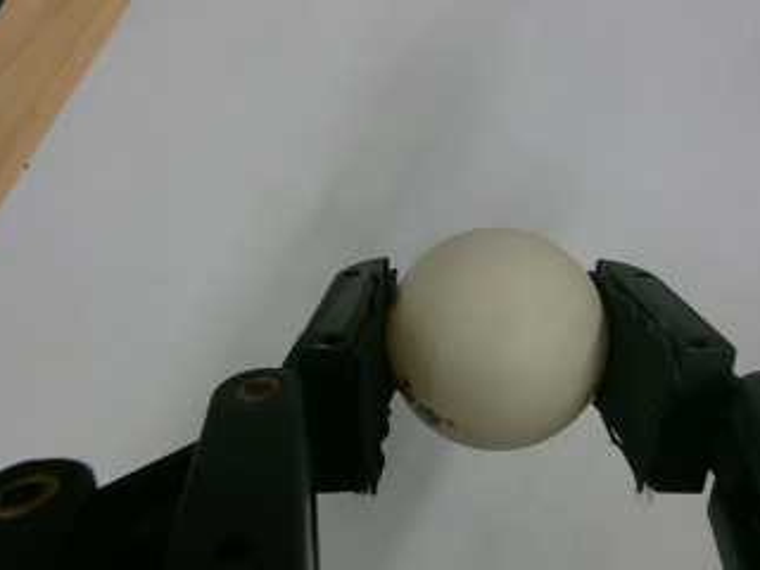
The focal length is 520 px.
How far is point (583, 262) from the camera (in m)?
0.21
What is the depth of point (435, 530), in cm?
20.5
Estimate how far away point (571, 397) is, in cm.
7.5
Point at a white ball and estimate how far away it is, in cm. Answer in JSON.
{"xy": [497, 328], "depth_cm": 7.2}
